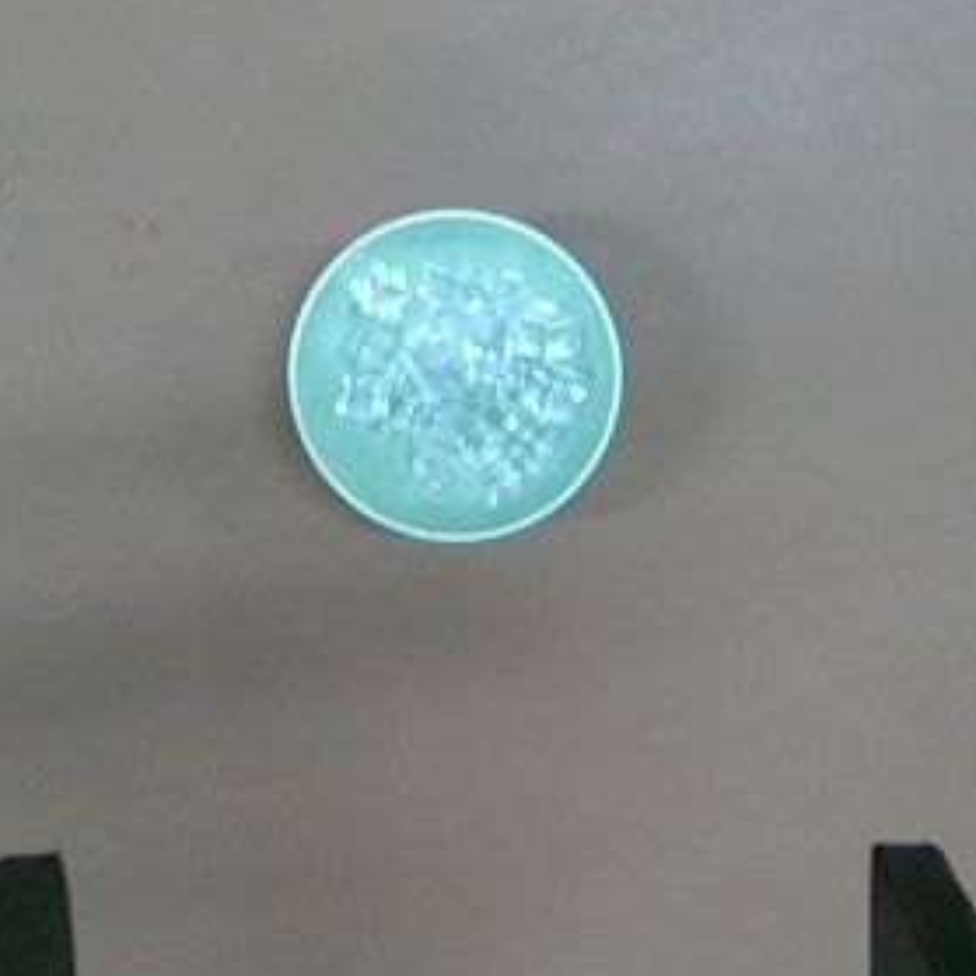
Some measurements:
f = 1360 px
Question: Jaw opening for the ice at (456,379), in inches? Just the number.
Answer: 4.4

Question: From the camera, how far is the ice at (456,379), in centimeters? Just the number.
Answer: 57.1

